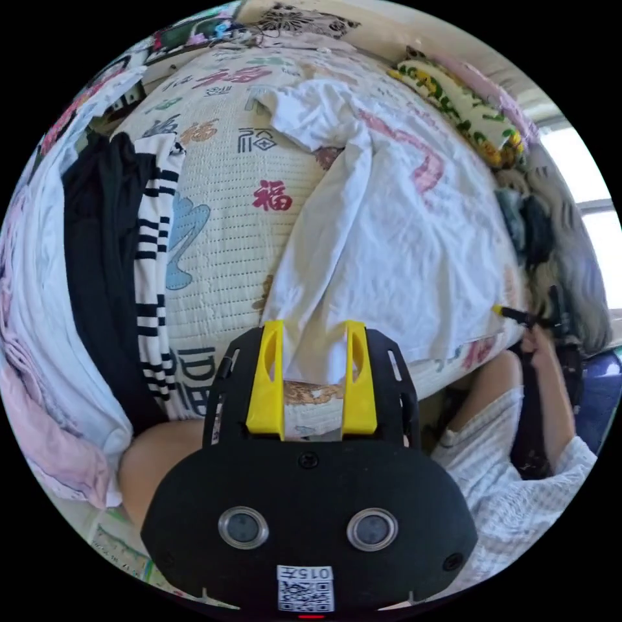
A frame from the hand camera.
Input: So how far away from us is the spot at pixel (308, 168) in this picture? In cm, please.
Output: 22.5
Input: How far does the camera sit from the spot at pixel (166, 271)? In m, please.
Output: 0.177
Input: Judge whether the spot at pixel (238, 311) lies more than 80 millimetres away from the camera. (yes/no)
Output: Yes.
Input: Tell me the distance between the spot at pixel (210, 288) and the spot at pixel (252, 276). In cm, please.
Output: 5.2
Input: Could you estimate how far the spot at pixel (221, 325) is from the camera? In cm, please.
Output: 19.3
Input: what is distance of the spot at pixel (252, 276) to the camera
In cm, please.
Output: 20.4
